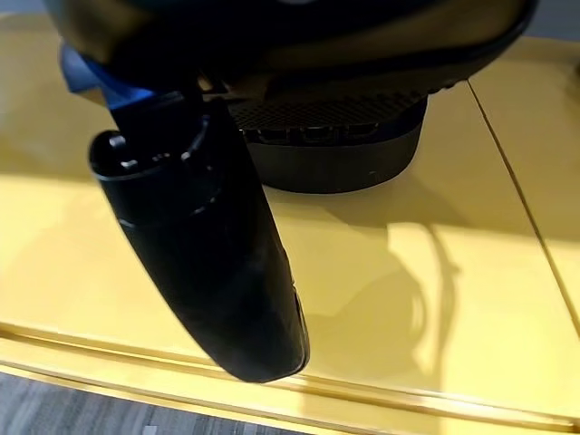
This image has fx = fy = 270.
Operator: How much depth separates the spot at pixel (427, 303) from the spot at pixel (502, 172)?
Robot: ~5.3 cm
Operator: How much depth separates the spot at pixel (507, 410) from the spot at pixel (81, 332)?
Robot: ~3.1 cm
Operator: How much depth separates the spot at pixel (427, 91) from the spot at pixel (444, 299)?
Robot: ~9.2 cm
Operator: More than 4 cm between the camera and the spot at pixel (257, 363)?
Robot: yes
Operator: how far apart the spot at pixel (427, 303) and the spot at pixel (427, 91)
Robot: ~12.5 cm
